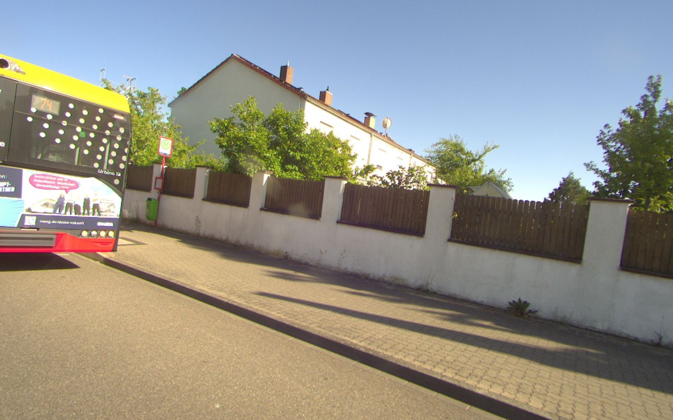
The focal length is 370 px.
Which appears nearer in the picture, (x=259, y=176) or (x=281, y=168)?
(x=259, y=176)

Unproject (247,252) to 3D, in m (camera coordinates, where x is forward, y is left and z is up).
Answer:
(9.91, 2.40, -1.11)

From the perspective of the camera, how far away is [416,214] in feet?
24.9

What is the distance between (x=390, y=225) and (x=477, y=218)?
72.5 inches

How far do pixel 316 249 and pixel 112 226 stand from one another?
4.31m

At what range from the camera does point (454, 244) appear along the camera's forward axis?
23.1ft

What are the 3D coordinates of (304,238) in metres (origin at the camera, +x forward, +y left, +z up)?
(9.16, 0.79, -0.68)

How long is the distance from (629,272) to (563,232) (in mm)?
1036

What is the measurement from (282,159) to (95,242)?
245 inches

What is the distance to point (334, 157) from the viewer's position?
44.2 ft

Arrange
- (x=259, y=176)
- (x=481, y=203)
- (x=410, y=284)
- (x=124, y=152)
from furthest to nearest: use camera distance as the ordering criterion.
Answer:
(x=259, y=176)
(x=410, y=284)
(x=481, y=203)
(x=124, y=152)

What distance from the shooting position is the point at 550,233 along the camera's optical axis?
20.4ft

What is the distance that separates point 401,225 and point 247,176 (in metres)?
4.89

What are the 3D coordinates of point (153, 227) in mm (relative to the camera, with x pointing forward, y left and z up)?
(12974, 6425, -601)

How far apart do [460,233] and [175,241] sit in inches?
300

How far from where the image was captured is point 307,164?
1133 cm

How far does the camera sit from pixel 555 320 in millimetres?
5973

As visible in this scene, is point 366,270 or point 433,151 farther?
point 433,151

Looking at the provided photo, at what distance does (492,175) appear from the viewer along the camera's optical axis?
14473mm

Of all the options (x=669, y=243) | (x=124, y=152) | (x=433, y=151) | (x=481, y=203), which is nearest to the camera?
(x=669, y=243)

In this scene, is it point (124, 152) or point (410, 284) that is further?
point (410, 284)

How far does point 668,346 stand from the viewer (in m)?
5.19

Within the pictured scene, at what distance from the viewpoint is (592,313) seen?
5.74 metres
